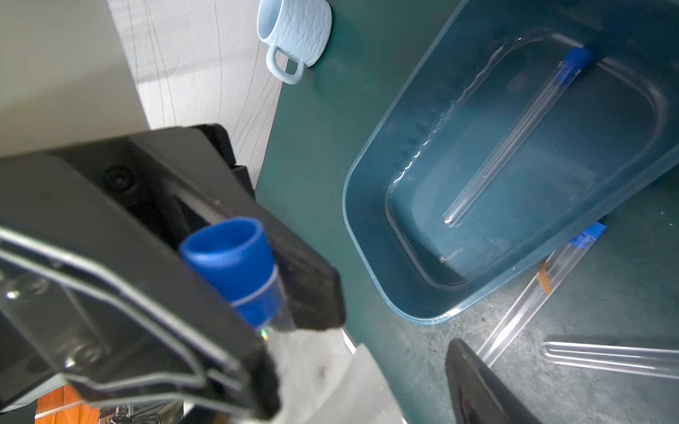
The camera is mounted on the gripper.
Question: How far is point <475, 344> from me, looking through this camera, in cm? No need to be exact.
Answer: 23

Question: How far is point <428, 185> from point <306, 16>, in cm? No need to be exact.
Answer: 30

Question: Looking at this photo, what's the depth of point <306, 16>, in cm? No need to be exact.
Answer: 38

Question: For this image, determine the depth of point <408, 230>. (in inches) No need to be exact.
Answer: 11

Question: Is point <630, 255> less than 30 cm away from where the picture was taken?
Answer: yes

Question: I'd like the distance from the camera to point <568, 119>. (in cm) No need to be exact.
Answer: 19

